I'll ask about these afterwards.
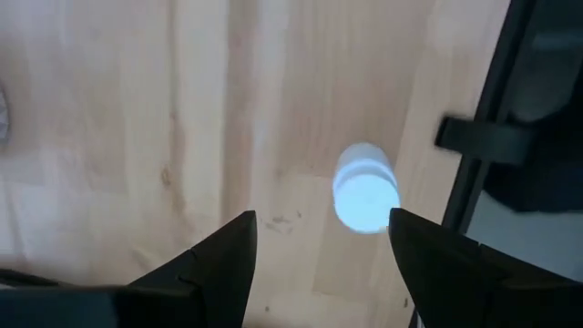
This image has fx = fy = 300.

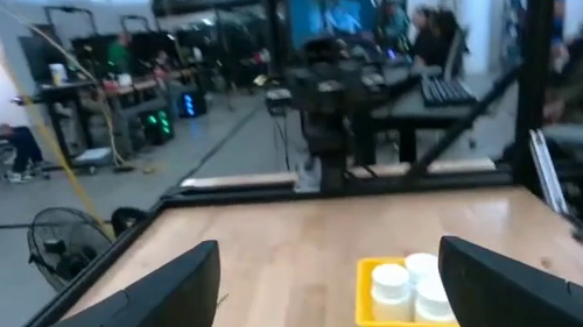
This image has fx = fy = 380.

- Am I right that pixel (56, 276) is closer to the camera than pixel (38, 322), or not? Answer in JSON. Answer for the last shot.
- {"result": false}
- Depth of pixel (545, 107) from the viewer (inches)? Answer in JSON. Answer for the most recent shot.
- {"result_in": 26.0}
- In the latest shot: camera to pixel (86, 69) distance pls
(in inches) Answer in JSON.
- {"result_in": 169.6}
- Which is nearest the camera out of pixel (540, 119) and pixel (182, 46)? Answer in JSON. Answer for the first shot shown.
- {"result": "pixel (540, 119)"}
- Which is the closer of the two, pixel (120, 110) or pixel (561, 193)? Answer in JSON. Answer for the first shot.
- {"result": "pixel (561, 193)"}
